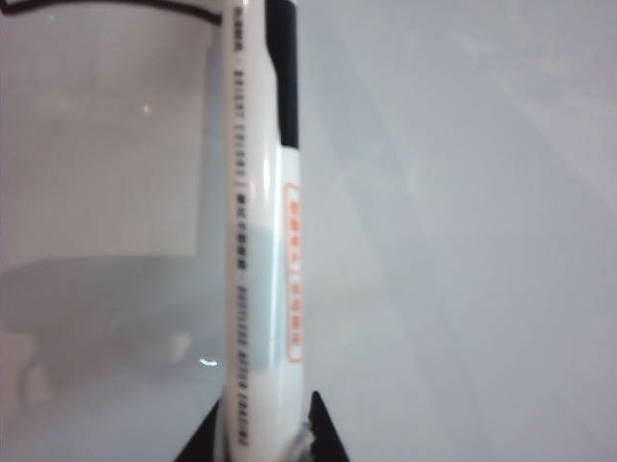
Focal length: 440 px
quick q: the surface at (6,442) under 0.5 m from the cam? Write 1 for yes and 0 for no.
1
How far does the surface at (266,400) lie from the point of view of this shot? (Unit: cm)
8.7 cm
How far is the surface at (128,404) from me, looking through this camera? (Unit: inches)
8.9 in
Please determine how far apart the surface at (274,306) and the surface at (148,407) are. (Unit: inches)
6.9 in
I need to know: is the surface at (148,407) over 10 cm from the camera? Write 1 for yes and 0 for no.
1
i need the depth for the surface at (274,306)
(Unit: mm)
90 mm
